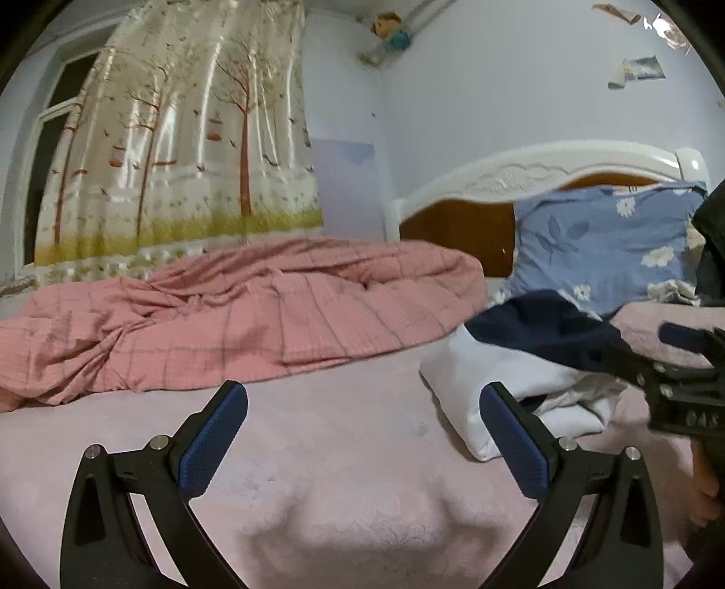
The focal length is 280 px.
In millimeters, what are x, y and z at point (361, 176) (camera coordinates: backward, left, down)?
(-1351, -5, -660)

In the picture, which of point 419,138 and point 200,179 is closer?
point 200,179

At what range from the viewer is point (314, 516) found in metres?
0.17

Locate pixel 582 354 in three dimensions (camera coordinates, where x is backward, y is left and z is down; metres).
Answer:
(-0.189, -0.199, 0.047)

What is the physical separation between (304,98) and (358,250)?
1032 mm

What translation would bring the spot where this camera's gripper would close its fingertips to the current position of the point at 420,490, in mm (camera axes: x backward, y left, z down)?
(-66, -51, 128)

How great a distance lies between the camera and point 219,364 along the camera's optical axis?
0.43m

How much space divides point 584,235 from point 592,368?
1.931 feet

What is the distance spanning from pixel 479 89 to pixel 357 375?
121.2cm

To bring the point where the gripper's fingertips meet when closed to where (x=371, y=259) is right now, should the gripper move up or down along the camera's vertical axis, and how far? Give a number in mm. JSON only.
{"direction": "up", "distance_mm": 152}

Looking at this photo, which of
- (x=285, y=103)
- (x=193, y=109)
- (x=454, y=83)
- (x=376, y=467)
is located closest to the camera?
(x=376, y=467)

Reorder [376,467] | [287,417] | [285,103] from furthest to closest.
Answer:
[285,103], [287,417], [376,467]

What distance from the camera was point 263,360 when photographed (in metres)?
0.47

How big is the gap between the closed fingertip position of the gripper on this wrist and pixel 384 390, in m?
0.28

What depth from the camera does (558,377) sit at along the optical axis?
0.20m

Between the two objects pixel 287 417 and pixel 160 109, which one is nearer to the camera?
pixel 287 417

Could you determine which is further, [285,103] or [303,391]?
[285,103]

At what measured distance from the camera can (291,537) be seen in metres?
0.15

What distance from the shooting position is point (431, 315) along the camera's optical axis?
1.999 feet

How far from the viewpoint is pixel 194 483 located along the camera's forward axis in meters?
0.06

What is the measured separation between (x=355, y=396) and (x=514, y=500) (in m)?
0.26

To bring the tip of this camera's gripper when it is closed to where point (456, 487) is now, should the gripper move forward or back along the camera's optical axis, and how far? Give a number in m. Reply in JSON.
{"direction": "forward", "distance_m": 0.061}

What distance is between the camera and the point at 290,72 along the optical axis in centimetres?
103.1

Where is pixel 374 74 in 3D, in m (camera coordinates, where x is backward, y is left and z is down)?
(-1.341, -0.085, -1.463)

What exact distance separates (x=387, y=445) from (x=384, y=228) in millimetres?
1295

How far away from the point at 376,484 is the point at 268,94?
1.50m

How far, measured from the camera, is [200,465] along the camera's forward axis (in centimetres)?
6.6
